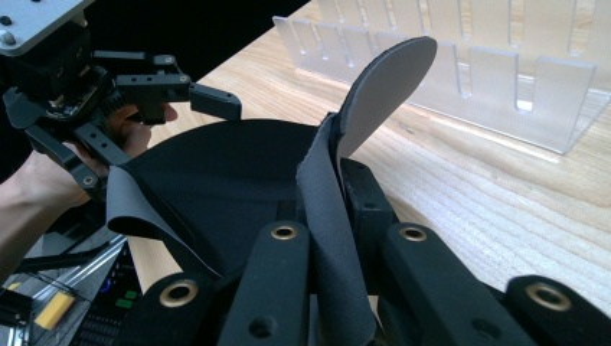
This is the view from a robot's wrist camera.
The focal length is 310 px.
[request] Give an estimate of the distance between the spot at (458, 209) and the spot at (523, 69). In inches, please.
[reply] ~4 in
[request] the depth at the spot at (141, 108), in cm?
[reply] ~22 cm
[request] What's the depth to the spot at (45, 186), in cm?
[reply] ~23 cm
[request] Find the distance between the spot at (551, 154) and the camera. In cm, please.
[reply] ~20 cm
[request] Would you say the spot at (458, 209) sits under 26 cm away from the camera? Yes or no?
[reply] yes
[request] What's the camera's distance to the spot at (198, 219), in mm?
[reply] ~170 mm
